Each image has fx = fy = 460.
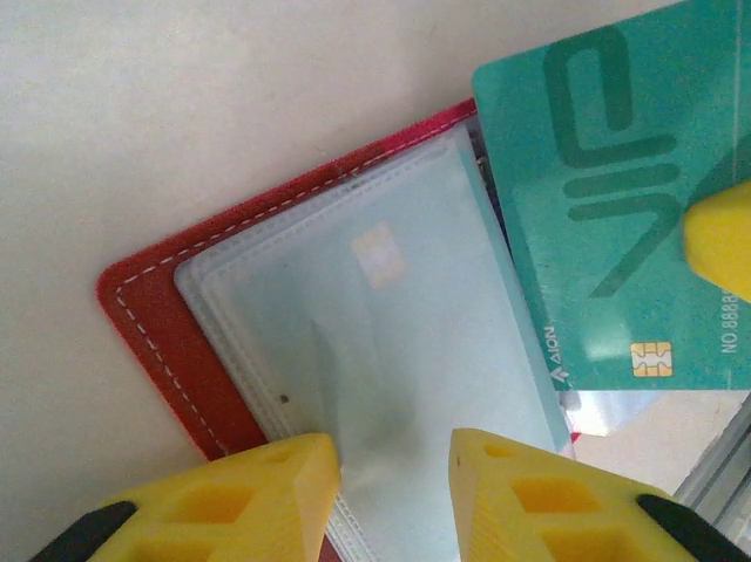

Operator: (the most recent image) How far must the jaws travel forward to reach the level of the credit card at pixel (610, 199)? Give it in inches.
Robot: 0.8 in
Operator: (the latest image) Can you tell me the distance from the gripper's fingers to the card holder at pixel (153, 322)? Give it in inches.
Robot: 2.0 in
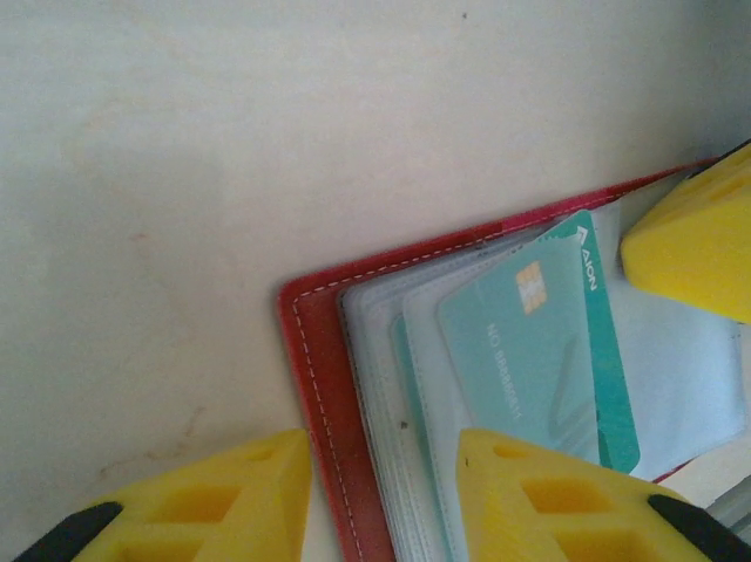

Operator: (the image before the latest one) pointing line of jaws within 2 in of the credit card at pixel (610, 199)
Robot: no
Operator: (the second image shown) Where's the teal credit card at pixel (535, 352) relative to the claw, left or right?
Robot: right
